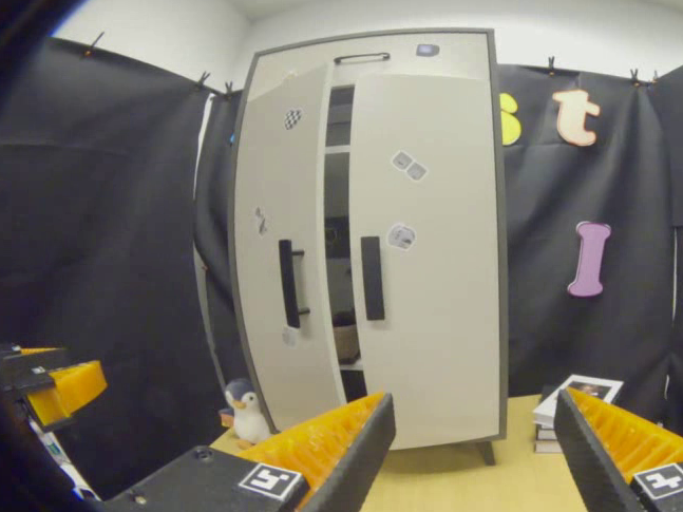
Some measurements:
Query: Tell me the distance from the viewpoint to the brown shoe at <344, 341>.
1. 112.3 centimeters
2. 61.1 centimeters
Result: 2. 61.1 centimeters
Query: What depth would a depth sensor at the camera report for the spot at pixel <507, 83>?
1. 55.7 centimeters
2. 102.2 centimeters
3. 30.4 centimeters
4. 187.3 centimeters
Result: 2. 102.2 centimeters
Query: I'm checking: the spot at pixel <594, 451> further than 13 centimeters from the camera?
1. No
2. Yes
Result: 1. No
Query: Assess if the spot at pixel <312, 232> is at a larger distance from the camera than the spot at pixel <607, 177>.
1. Yes
2. No
Result: 2. No
Query: Could you estimate how far the spot at pixel <459, 122> is from the camera?
1. 24.2 centimeters
2. 52.4 centimeters
Result: 2. 52.4 centimeters
